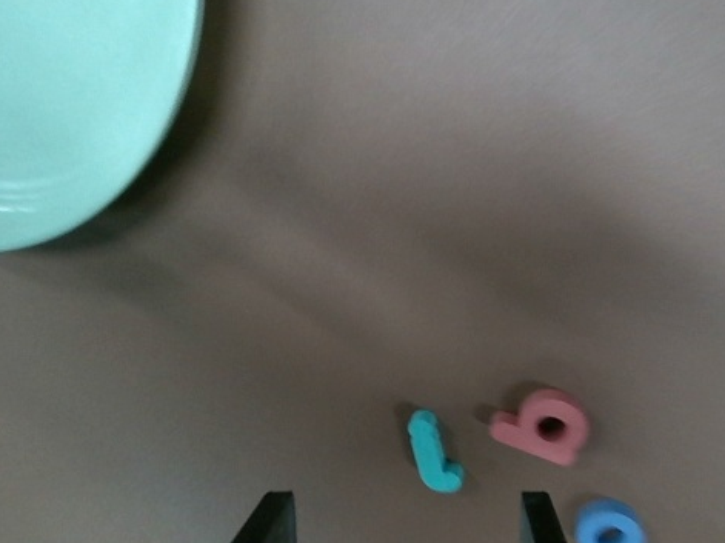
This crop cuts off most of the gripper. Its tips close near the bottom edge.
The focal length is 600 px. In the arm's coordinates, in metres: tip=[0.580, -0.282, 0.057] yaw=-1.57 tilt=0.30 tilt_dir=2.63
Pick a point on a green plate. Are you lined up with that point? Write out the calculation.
Green plate: pixel (74, 14)
Where the gripper would land: (442, 397)
Error right in the image ≈ -0.118 m
Error up in the image ≈ 0.137 m
Image right, in the arm's axes = (cos(yaw), sin(yaw)) = (cos(-1.57), sin(-1.57)) = (0.001, -1.000)
Image up, in the arm's axes = (-sin(yaw), cos(yaw)) = (1.000, 0.001)
Move = error right · image right + error up · image up = -0.118 · (0.001, -1.000) + 0.137 · (1.000, 0.001) = (0.137, 0.118) m
Target = tip + move = (0.580, -0.282) + (0.137, 0.118) = (0.717, -0.164) m
Length of the move = √(0.137² + 0.118²) = 0.181 m
Lined up (within 0.02 m)? 0.181 ≥ 0.02, so no
